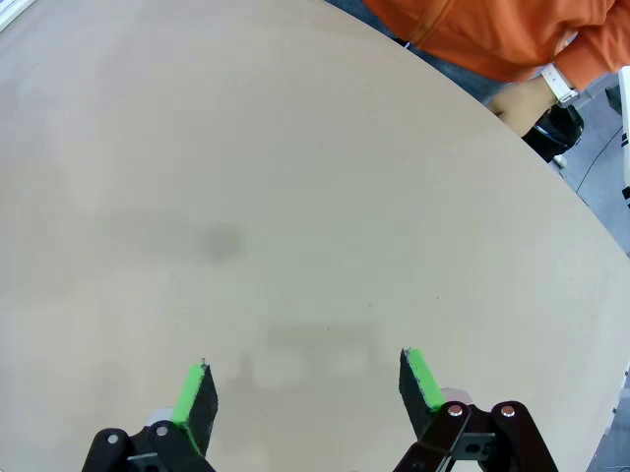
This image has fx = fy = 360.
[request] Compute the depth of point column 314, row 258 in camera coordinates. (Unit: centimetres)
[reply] Point column 314, row 258 appears at a camera distance of 25.9 centimetres.
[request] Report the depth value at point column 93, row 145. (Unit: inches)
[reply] The distance between the lens and point column 93, row 145 is 9.5 inches.
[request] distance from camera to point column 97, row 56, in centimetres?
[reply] Along the camera's viewing axis, point column 97, row 56 is 25.0 centimetres out.
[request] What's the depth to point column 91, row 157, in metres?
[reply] In camera coordinates, point column 91, row 157 has a depth of 0.239 metres.
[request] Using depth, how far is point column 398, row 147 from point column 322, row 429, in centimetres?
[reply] Between point column 398, row 147 and point column 322, row 429, the distance is 23.1 centimetres.
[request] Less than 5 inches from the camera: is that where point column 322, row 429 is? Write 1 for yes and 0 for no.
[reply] 0
